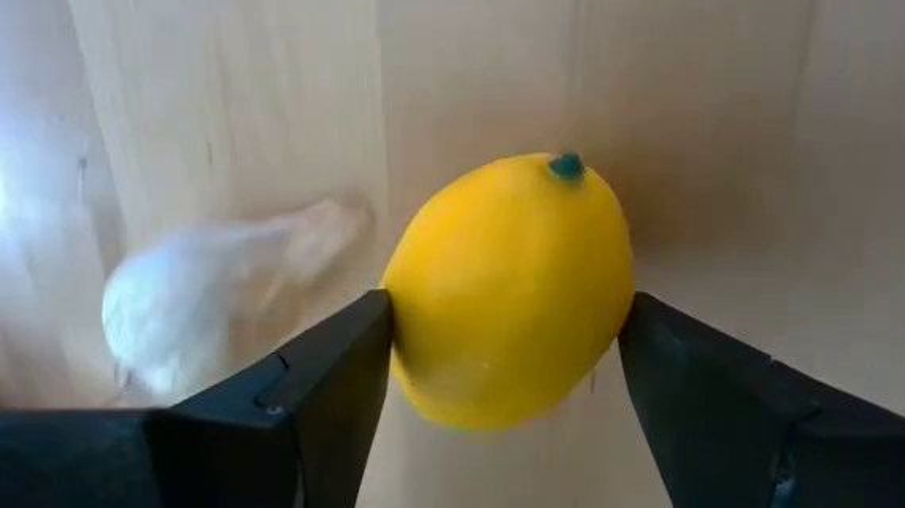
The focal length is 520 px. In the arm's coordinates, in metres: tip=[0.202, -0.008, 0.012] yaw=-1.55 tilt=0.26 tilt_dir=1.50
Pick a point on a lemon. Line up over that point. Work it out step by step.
Lemon: pixel (508, 289)
Spot straight below the gripper: (509, 316)
Offset right in the picture ~ 0.002 m
Offset up in the picture ~ 0.014 m
Picture right, in the arm's axes = (cos(yaw), sin(yaw)) = (cos(-1.55), sin(-1.55)) = (0.021, -1.000)
Picture up, in the arm's axes = (-sin(yaw), cos(yaw)) = (1.000, 0.021)
Move = offset right * picture right + offset up * picture up = 0.002 * (0.021, -1.000) + 0.014 * (1.000, 0.021) = (0.014, -0.002) m
Goal = tip + move = (0.202, -0.008) + (0.014, -0.002) = (0.216, -0.010) m
Distance to move = sqrt(0.014**2 + (-0.002)**2) = 0.014 m
Lined up already (within 0.02 m)? 0.014 < 0.02, so yes
